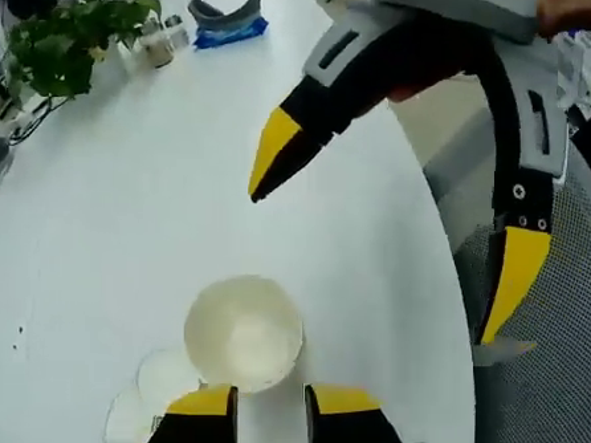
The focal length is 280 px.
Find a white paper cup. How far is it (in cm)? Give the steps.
Location: (244, 322)
Endpoints: (184, 334), (302, 334)
Apparent span = 302 - 184 = 118 px
Physical span ≈ 7.3 cm
Distance = focal length * physical span / apparent span = 280 * 7.3 / 118 = 17.3 cm
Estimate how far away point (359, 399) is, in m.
0.089
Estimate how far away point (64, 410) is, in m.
0.248
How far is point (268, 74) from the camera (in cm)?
43.1
